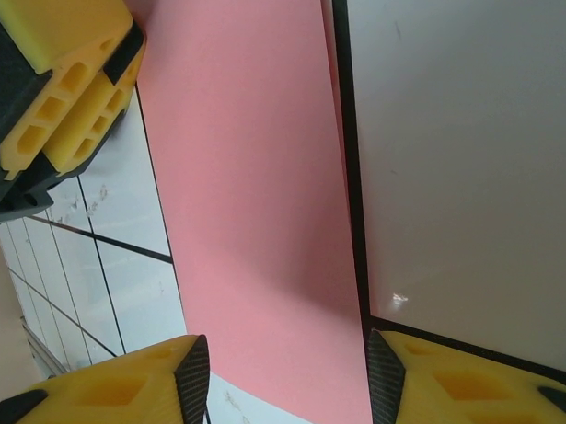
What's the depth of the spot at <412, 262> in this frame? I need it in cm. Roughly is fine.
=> 9 cm.
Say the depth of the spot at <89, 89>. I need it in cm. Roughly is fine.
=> 13 cm.
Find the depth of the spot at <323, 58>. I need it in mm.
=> 87 mm.
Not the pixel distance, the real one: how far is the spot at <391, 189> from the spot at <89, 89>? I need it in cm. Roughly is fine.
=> 11 cm.
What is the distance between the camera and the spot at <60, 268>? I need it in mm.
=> 319 mm.
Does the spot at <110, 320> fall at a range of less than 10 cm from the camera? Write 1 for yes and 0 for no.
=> 0
